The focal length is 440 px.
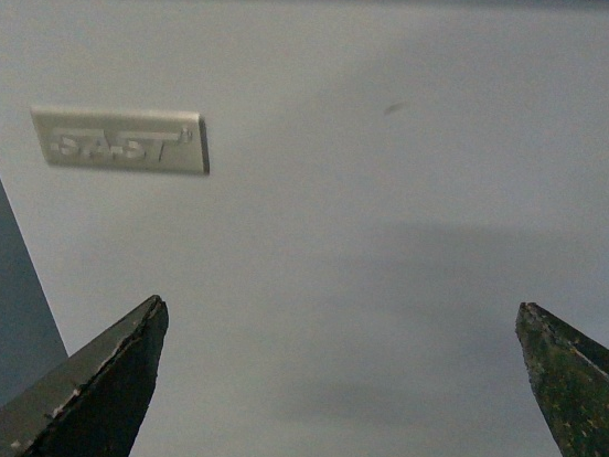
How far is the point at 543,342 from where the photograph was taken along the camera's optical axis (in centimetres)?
9.1

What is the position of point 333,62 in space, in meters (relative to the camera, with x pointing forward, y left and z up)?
(0.182, -0.012, 0.069)

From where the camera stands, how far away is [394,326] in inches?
9.51

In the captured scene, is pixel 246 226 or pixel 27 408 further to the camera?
pixel 246 226

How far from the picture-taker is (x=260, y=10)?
17.5 cm

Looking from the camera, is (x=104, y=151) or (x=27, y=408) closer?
(x=27, y=408)

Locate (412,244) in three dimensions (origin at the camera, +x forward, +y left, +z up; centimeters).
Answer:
(21.8, -5.3, -0.8)

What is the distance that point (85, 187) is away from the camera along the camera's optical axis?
0.737 feet

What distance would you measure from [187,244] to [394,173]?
4.45 inches

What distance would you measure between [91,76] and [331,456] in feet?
0.90

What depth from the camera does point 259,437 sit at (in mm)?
300

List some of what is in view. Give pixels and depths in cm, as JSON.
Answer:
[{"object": "silver brand badge", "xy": [120, 142], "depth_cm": 21.1}]

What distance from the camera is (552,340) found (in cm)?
8.9

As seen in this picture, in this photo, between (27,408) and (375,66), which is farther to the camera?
(375,66)

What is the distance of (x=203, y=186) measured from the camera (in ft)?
0.71

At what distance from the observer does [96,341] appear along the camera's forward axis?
0.264 feet

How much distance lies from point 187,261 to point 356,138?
0.11 meters

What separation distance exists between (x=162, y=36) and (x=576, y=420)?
0.19 metres
